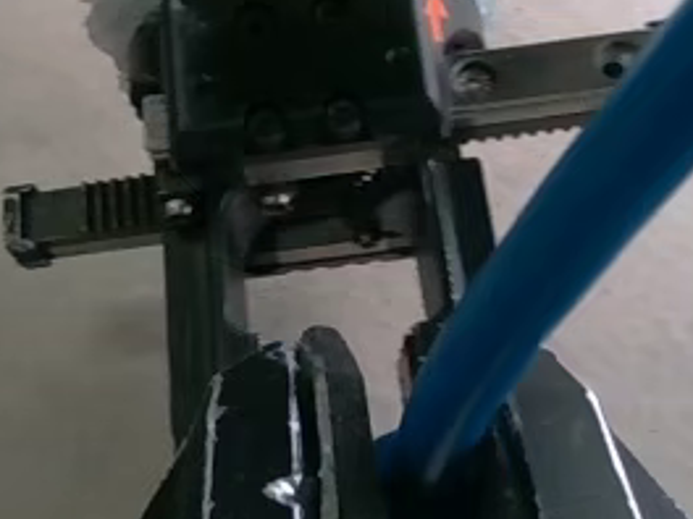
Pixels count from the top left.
Input: I want to know how far the surface at x=308, y=504 is from the camera. Use cm. A rough figure will do.
Output: 7 centimeters
Input: What's the camera depth reading for the surface at x=626, y=6? Use cm. A rough figure will do.
Output: 25 centimeters
Input: How far into the scene is the surface at x=329, y=187, counting from the camera? Use cm. A rough figure will do.
Output: 15 centimeters
Input: Camera distance of the surface at x=473, y=221? Use cm. A rough figure will do.
Output: 14 centimeters
Input: Compute the depth of the surface at x=586, y=273 in camera coordinates. Use cm. A rough figure will do.
Output: 6 centimeters
Input: how far between the surface at x=586, y=273 and the surface at x=626, y=6
Use cm. A rough figure will do.
Output: 21 centimeters
Input: At what distance from the camera does the surface at x=479, y=504 appear? Use cm. A rough figure will do.
Output: 7 centimeters
